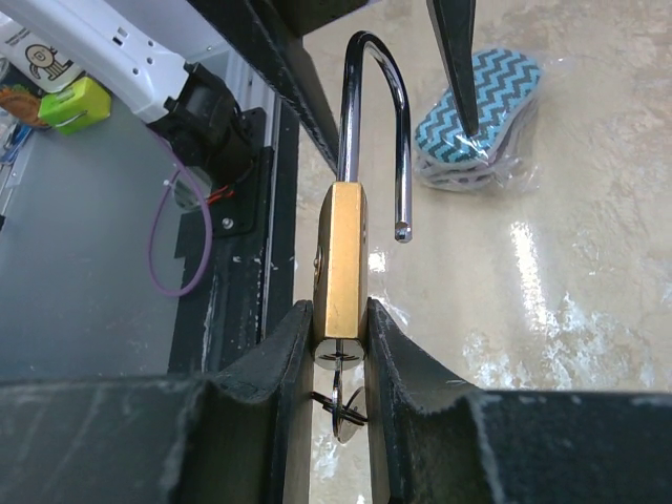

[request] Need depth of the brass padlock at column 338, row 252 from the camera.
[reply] Roughly 0.111 m.
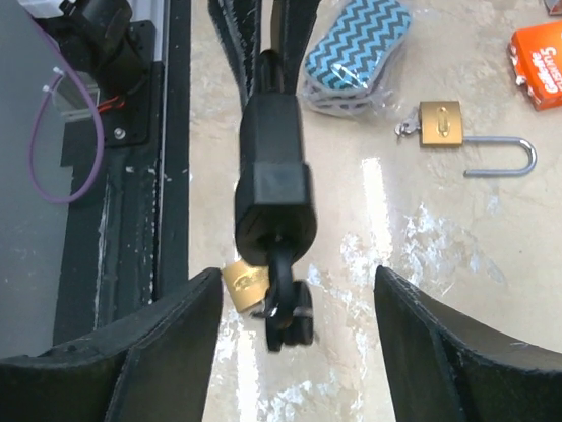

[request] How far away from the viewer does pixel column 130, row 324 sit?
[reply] 0.091 m or so.
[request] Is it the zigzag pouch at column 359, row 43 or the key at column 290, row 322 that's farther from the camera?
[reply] The zigzag pouch is further.
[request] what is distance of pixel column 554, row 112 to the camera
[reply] About 0.452 m from the camera.
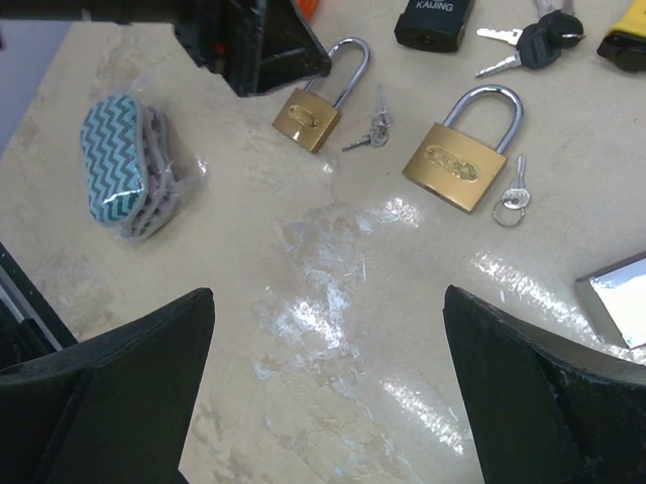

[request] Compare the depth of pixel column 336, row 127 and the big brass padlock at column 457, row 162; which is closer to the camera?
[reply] The big brass padlock at column 457, row 162 is nearer the lens.
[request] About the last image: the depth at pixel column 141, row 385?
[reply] Somewhere near 0.093 m.
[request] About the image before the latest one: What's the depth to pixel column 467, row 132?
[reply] Depth: 0.460 m.
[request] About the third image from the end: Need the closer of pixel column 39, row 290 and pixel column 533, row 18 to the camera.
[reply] Pixel column 533, row 18 is the nearer one.
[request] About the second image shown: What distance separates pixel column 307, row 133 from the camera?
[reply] 0.493 m, roughly.
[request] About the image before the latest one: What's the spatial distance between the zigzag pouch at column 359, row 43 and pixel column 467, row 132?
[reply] Looks like 0.163 m.
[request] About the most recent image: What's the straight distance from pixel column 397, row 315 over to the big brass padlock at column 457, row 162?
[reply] approx 0.134 m
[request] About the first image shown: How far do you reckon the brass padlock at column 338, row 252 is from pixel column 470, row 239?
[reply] About 0.329 m.
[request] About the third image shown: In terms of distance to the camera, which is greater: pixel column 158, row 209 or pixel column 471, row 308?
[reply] That would be pixel column 158, row 209.
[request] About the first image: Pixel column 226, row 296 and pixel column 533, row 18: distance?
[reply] Straight line: 0.500 m.
